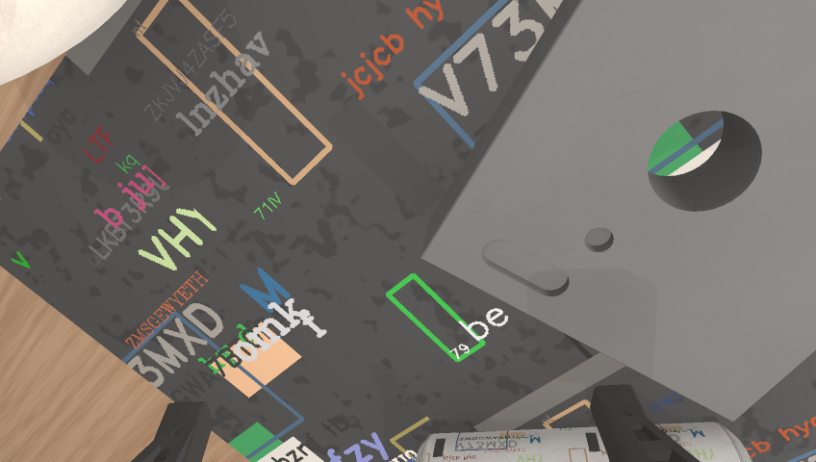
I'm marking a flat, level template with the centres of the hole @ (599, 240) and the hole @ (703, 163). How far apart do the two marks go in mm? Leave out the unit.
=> 36
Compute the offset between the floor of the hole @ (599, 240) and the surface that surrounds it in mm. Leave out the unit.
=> 5
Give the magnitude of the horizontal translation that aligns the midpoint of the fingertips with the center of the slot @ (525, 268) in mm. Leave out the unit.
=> 31
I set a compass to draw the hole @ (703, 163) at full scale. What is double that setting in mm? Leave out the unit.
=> 30
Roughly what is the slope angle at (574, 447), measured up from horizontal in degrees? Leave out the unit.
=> 83
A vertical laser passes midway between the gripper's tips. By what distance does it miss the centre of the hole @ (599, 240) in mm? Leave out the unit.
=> 51
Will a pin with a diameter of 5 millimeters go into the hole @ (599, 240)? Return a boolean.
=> true
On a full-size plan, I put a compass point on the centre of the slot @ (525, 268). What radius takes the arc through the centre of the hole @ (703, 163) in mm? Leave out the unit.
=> 60
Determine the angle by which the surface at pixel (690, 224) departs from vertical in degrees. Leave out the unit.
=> 90
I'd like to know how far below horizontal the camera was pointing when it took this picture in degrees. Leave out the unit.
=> 63
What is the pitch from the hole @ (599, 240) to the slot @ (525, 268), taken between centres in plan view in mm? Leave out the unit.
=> 24
